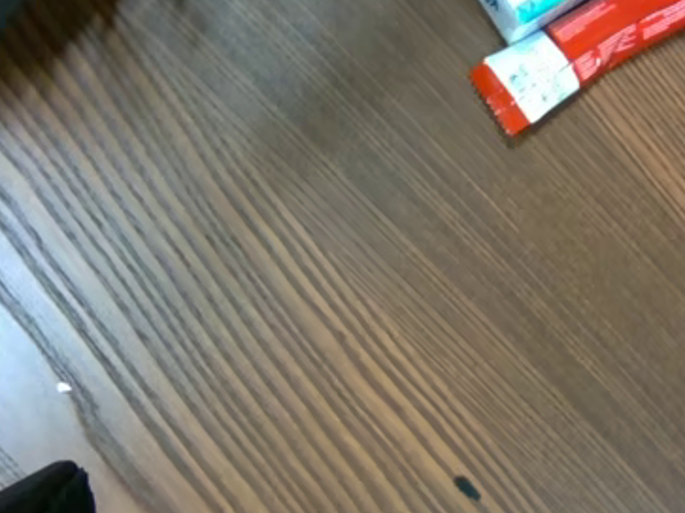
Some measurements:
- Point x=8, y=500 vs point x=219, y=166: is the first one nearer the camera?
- yes
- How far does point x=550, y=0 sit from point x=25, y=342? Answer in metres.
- 0.243 meters
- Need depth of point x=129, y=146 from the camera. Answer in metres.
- 0.254 meters
